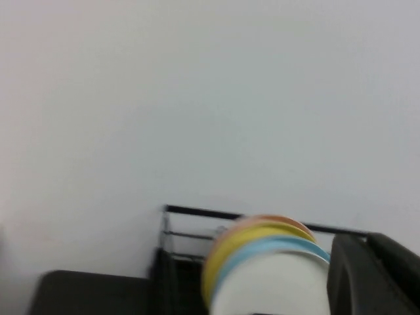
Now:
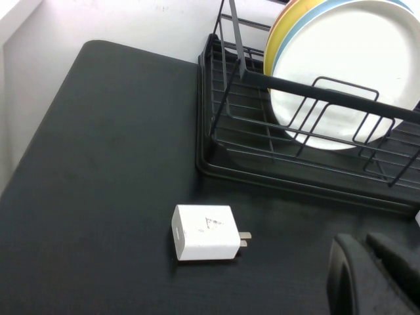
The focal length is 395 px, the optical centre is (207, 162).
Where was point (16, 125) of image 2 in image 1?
out of view
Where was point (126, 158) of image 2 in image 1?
out of view
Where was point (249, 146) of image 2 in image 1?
out of view
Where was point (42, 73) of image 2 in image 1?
[1, 299]
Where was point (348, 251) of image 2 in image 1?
on the gripper
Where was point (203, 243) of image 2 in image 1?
out of view
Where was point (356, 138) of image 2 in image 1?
out of view
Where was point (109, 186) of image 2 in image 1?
out of view
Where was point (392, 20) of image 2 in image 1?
[299, 255]
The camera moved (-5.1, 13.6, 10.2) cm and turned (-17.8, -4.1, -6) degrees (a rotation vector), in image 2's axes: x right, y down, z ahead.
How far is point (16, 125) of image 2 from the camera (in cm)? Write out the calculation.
Match in image 1: out of view, so can't triangulate
Depth by eye ≈ 79.9 cm
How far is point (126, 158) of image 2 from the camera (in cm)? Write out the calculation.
Match in image 1: out of view, so can't triangulate
Depth by eye ≈ 44.6 cm
